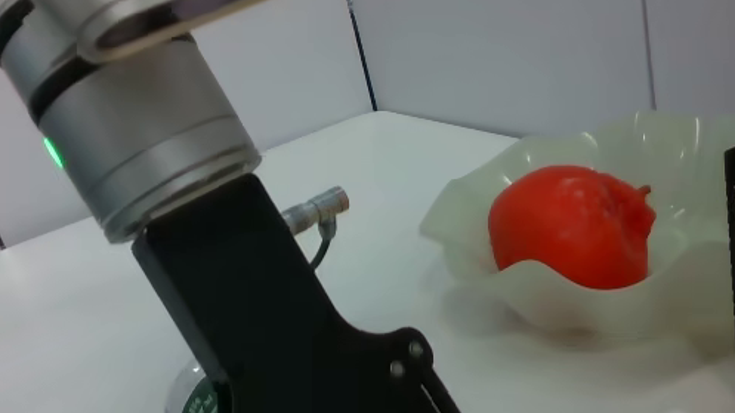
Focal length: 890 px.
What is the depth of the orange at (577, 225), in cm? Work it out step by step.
Actual size: about 8.2 cm
Edges: (492, 207), (646, 240)
Size in pixels = sqrt((646 - 492)^2 + (240 - 207)^2) = 157 px
Depth = focal length * actual size / size in pixels = 890 * 8.2 / 157 = 46.5 cm
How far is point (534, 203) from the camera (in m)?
0.448
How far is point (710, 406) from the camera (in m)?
0.377
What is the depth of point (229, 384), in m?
0.262
